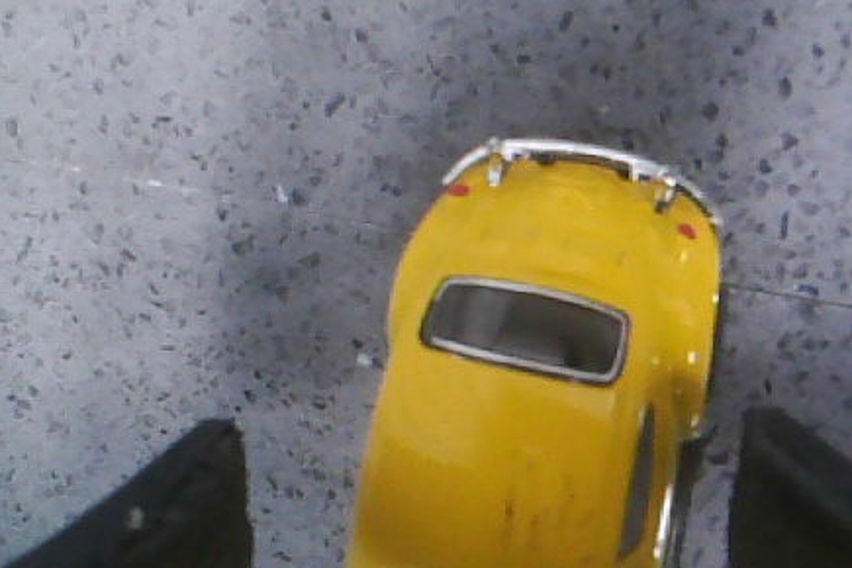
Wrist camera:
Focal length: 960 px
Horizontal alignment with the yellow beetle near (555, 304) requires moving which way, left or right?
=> Hmm, right.
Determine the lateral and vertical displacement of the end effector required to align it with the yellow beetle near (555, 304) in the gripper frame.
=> Move 10 millimetres right and 23 millimetres up.
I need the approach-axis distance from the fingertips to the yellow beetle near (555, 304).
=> Approx. 16 millimetres.
